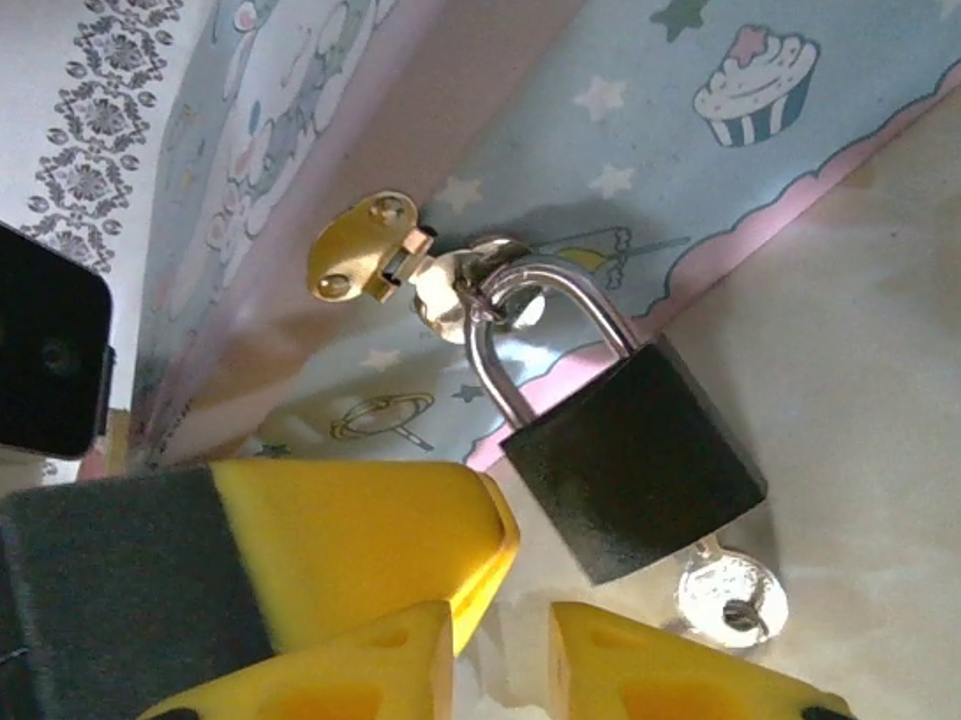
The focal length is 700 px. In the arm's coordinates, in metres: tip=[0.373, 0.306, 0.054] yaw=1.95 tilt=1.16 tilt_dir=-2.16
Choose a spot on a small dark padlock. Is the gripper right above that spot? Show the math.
Small dark padlock: at (635, 473)
Going straight down, the gripper lands at: (693, 642)
Offset right in the picture ≈ 0.015 m (as if seen from straight overhead; perspective puts the point's pixel left of the landing spot)
Offset up in the picture ≈ 0.021 m
Picture right, in the arm's axes = (cos(yaw), sin(yaw)) = (cos(1.95), sin(1.95)) = (-0.370, 0.929)
Picture up, in the arm's axes = (-sin(yaw), cos(yaw)) = (-0.929, -0.370)
Move = offset right · picture right + offset up · picture up = 0.015 · (-0.370, 0.929) + 0.021 · (-0.929, -0.370) = (-0.025, 0.006) m
New position = tip + move = (0.373, 0.306) + (-0.025, 0.006) = (0.348, 0.312) m
Length of the move = √((-0.025)² + 0.006²) = 0.026 m
Lined up (within 0.02 m)? 0.026 ≥ 0.02, so no
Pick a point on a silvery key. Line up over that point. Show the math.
Silvery key: at (730, 600)
Going straight down, the gripper lands at: (693, 642)
Offset right in the picture ≈ 0.008 m
Offset up in the picture ≈ 0.007 m
Picture right, in the arm's axes = (cos(yaw), sin(yaw)) = (cos(1.95), sin(1.95)) = (-0.370, 0.929)
Picture up, in the arm's axes = (-sin(yaw), cos(yaw)) = (-0.929, -0.370)
Move = offset right · picture right + offset up · picture up = 0.008 · (-0.370, 0.929) + 0.007 · (-0.929, -0.370) = (-0.009, 0.005) m
New position = tip + move = (0.373, 0.306) + (-0.009, 0.005) = (0.364, 0.311) m
Length of the move = √((-0.009)² + 0.005²) = 0.010 m
Lined up to begin with (within 0.02 m)? 0.010 < 0.02, so yes
